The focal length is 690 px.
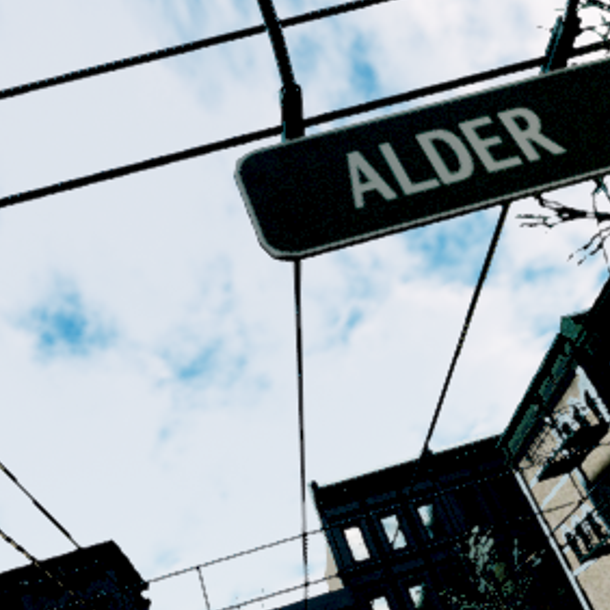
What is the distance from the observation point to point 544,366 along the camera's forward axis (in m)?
21.6

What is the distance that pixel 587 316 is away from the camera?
709 inches

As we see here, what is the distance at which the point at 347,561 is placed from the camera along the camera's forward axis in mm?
26826

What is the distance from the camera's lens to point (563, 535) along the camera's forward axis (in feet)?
76.9

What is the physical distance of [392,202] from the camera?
2.26 m

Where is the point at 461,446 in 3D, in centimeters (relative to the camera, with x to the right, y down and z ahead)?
(643, 623, 2909)

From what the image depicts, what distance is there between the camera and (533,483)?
24.8 meters

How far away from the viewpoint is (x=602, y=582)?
21619 millimetres

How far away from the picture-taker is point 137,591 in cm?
2656

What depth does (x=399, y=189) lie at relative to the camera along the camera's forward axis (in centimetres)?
229
